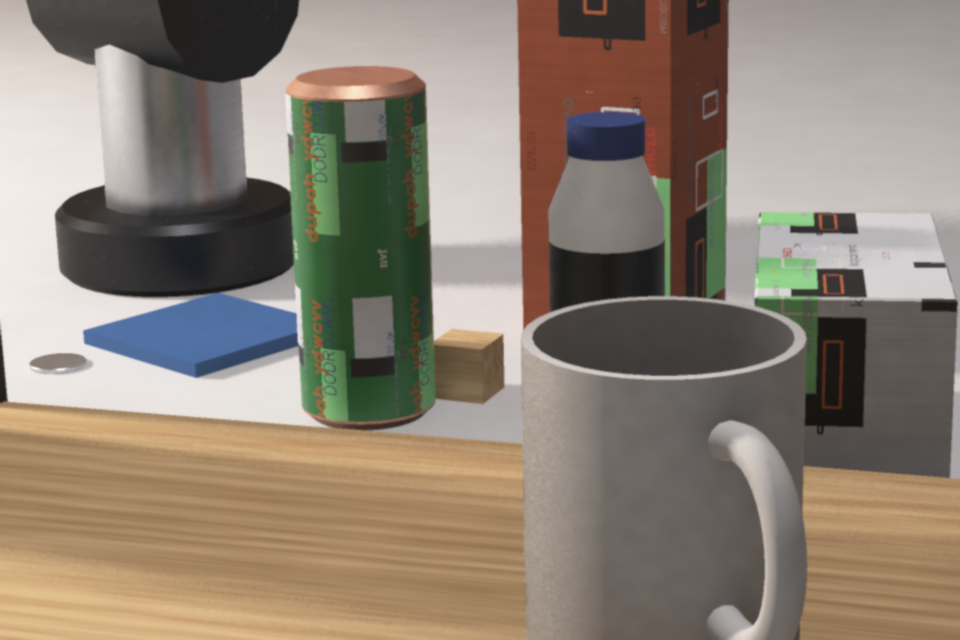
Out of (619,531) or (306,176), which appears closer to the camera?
(619,531)

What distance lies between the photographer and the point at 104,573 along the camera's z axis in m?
0.619

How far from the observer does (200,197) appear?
39.02 inches

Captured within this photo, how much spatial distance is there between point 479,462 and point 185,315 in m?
0.263

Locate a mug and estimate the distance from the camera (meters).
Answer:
[663,471], 0.510 meters

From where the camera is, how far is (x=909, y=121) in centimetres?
134.8

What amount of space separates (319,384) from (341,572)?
0.179 meters

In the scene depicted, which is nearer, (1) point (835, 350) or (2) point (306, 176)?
(1) point (835, 350)

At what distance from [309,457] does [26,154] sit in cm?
66.2

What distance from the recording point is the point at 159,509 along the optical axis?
2.193 feet

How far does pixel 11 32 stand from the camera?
183.6cm

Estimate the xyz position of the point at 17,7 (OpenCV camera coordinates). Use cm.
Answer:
(-45.2, -30.5, 199.8)

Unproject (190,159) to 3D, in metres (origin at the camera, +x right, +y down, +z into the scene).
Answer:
(-0.139, -0.077, 0.984)

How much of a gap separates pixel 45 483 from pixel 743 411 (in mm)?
283

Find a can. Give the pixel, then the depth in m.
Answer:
(362, 245), 0.764 m

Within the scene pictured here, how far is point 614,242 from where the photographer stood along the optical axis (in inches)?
30.20

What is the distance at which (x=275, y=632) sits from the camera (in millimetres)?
576

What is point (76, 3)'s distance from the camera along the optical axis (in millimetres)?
968
